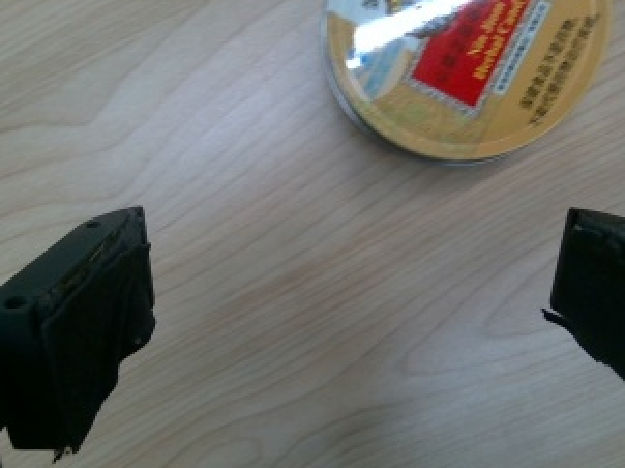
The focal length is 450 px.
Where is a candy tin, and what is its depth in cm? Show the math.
Position in the image: (466, 48)
Edge pixels: (330, 67), (597, 67)
Size in the image = 597 - 330 = 267 px
True size: about 6.5 cm
Distance from the camera = focal length * true size / size in the image = 450 * 6.5 / 267 = 11.0 cm
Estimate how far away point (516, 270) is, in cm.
13.5
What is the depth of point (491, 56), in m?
0.109
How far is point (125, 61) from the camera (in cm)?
13.8
